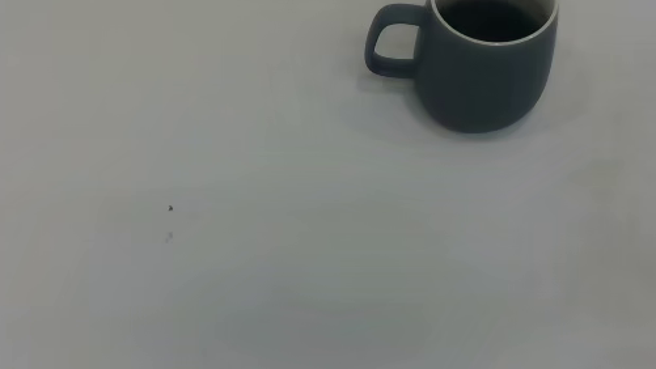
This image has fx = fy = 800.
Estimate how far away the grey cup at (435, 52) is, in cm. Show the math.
Physical span: about 13.5 cm
Edge pixels: (364, 52), (553, 52)
Span in the image = 553 - 364 = 189 px
Depth = focal length * physical span / span in the image = 800 * 13.5 / 189 = 57.1 cm
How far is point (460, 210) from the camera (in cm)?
55.6
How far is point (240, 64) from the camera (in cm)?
62.0
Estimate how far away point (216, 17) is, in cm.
64.3
